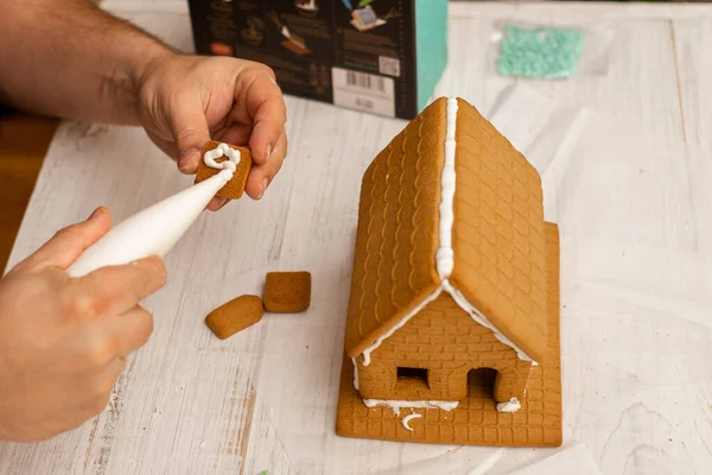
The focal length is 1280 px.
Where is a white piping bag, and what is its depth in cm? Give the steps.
Position in the image: (151, 228)
Endpoints: (71, 276), (234, 170)
Apparent span = sqrt((234 - 71)**2 + (276 - 170)**2) = 194 px
Real span ~ 10.6 cm
Distance = focal length * real span / apparent span = 1280 * 10.6 / 194 = 69.9 cm
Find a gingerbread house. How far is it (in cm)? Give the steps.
Position in the image: (451, 286)
Endpoints: (451, 99), (451, 441)
Apparent span = 441 - 99 = 342 px
Real span ~ 19.3 cm
Distance = focal length * real span / apparent span = 1280 * 19.3 / 342 = 72.2 cm
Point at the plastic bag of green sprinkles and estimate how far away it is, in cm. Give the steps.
Position in the image: (540, 51)
Endpoints: (500, 54), (583, 49)
Apparent span = sqrt((583 - 500)**2 + (54 - 49)**2) = 83 px
Real span ~ 6.4 cm
Distance = focal length * real span / apparent span = 1280 * 6.4 / 83 = 98.7 cm
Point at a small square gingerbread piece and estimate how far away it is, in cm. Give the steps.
Position in the image: (235, 316)
Endpoints: (208, 327), (261, 303)
Apparent span = sqrt((261 - 208)**2 + (327 - 303)**2) = 58 px
Real span ~ 3.8 cm
Distance = focal length * real span / apparent span = 1280 * 3.8 / 58 = 83.9 cm
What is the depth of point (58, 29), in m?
0.918
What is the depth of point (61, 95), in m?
0.936
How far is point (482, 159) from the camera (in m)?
0.734
